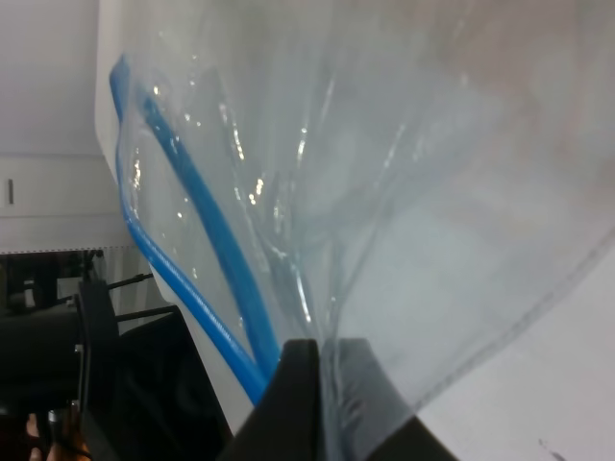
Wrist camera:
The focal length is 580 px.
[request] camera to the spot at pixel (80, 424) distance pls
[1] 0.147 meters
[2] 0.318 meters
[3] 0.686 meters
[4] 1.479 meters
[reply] 3
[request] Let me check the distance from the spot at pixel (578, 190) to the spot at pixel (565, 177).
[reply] 0.006 meters
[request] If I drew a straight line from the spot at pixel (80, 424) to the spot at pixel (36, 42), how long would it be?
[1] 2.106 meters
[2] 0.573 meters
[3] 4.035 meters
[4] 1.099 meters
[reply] 2
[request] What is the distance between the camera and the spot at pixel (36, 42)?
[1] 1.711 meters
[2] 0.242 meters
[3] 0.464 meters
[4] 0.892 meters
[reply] 4
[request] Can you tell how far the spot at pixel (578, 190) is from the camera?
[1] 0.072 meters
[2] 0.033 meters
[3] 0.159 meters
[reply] 3
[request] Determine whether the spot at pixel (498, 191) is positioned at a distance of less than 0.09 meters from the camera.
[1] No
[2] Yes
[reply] 1
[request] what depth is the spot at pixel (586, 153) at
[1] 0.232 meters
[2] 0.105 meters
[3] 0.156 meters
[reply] 3
